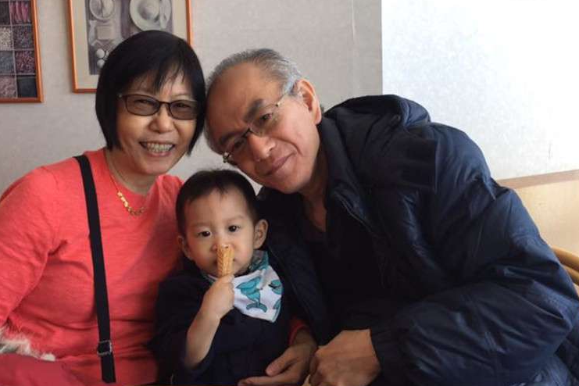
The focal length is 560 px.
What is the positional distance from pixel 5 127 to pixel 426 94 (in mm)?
2045

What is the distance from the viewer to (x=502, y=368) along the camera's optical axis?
1.24 m

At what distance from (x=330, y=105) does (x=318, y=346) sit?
133 centimetres

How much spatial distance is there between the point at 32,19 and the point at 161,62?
4.58ft

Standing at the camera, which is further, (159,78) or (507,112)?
(507,112)

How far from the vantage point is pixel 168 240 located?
1.58 metres

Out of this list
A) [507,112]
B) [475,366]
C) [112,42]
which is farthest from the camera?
[507,112]

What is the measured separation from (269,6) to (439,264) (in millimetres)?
1611

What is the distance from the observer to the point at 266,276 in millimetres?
1543

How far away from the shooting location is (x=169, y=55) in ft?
4.66

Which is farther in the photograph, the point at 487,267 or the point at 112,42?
the point at 112,42

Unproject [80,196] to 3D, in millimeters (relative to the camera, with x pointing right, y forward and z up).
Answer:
(-535, 1415, -9)

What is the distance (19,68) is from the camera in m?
2.47

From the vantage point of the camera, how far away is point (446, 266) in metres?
1.36

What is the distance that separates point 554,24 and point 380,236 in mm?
2797

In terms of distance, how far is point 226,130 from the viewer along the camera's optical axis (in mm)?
1462

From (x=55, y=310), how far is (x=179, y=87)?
25.5 inches

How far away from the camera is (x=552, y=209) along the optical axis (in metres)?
3.57

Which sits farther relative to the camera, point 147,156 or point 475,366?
point 147,156

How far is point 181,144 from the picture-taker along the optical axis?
1494 millimetres

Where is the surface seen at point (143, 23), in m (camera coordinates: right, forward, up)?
(-0.66, 2.47, 0.76)

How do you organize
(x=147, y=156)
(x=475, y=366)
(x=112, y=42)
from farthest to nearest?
(x=112, y=42), (x=147, y=156), (x=475, y=366)

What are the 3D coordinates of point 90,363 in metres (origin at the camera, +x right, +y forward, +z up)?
(-0.51, 1.44, -0.44)
